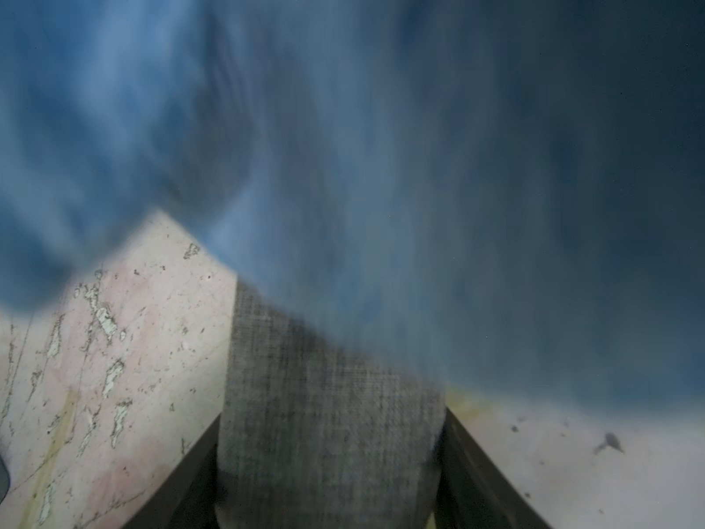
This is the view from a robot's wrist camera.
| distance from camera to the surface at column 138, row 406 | 13.2 cm |
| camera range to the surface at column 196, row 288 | 13.6 cm |
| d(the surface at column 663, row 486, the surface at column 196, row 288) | 17.6 cm |
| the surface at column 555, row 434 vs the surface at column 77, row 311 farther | the surface at column 77, row 311 |
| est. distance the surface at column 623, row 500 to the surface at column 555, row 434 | 2.2 cm |
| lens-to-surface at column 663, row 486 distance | 9.3 cm |
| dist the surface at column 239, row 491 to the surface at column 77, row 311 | 14.8 cm |
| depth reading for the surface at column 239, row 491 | 6.6 cm |
